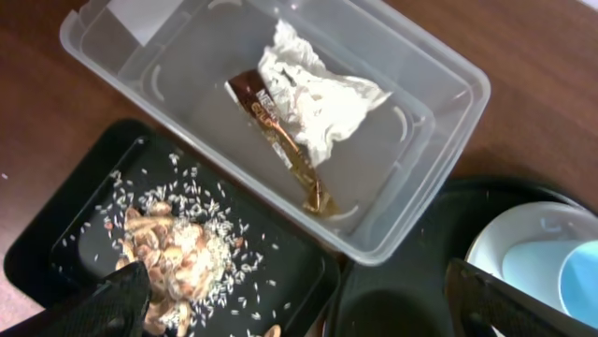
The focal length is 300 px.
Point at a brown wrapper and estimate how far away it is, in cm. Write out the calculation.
Position in the image: (246, 84)
Opposite edges: (240, 75), (323, 217)
Apparent size = sqrt((323 - 240)**2 + (217 - 75)**2) = 164 px
Actual size ~ 17.0 cm
Depth = focal length * actual size / apparent size = 300 * 17.0 / 164 = 31.1 cm
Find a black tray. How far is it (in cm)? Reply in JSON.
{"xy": [389, 299], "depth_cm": 32.1}
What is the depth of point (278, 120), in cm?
31.3
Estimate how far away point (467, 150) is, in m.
0.352
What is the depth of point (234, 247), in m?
0.318
